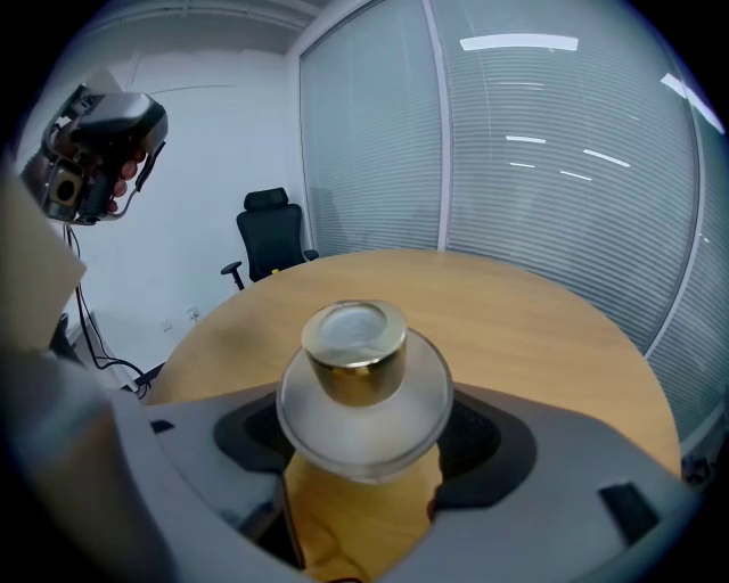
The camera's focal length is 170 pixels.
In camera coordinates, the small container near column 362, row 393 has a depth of 6.6 cm.
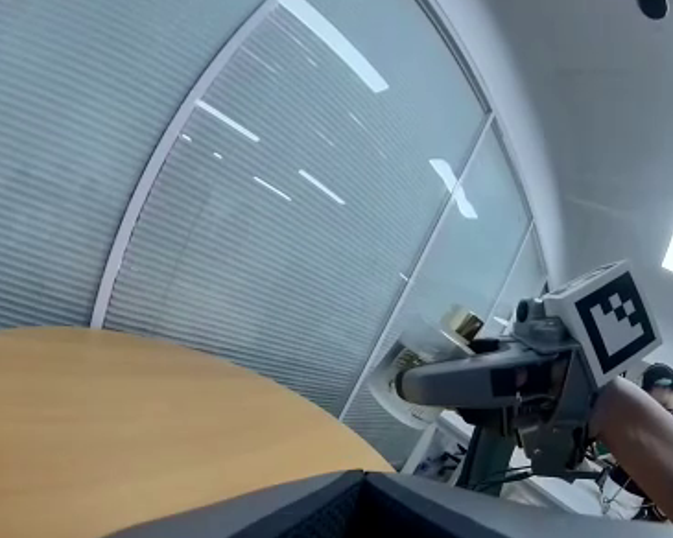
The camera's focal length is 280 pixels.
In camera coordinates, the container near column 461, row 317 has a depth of 19.9 cm.
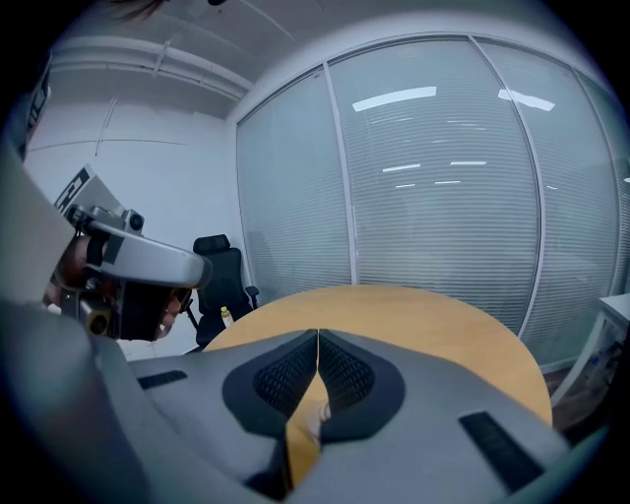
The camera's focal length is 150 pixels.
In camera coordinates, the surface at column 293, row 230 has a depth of 105.0 cm.
